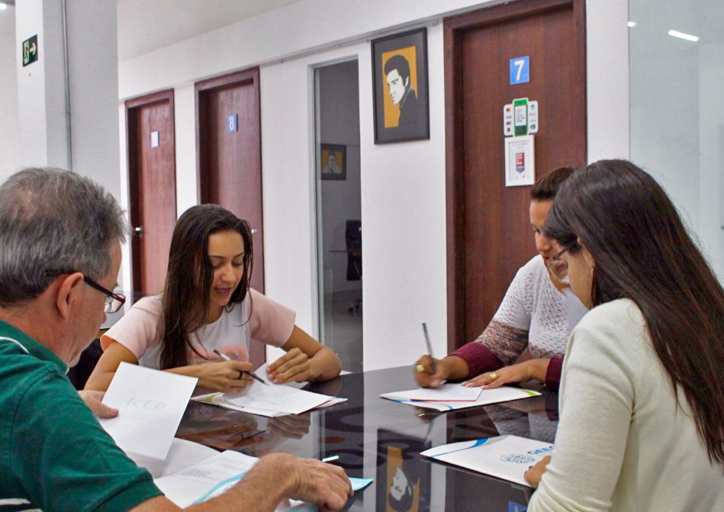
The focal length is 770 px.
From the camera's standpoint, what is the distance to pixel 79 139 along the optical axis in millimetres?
4556

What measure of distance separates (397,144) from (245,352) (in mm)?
2193

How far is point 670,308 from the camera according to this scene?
1.13 metres

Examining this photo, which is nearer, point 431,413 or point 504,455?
point 504,455

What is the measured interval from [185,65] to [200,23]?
34 cm

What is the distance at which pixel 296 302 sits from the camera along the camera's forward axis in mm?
5144

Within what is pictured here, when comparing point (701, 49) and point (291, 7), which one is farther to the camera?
point (291, 7)

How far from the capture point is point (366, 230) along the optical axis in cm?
459

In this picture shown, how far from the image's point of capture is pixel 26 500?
88 cm

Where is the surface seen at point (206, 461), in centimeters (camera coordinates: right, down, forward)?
(-29, 39, 145)

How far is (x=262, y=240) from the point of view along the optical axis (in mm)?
5435

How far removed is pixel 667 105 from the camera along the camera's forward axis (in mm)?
3136

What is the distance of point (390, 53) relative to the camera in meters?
4.31

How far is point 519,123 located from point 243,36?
2389 mm

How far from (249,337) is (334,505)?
4.68 feet

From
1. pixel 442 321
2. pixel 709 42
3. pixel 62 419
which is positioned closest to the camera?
pixel 62 419

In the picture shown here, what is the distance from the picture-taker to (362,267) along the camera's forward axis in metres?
4.66

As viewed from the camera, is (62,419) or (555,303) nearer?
(62,419)

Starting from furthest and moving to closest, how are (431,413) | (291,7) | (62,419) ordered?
1. (291,7)
2. (431,413)
3. (62,419)

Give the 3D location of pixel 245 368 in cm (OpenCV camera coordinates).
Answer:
(-31, 30, 206)

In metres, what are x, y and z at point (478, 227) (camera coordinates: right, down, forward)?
(0.61, -0.15, 4.02)

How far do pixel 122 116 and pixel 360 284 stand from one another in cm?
330

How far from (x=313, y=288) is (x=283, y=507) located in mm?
3793
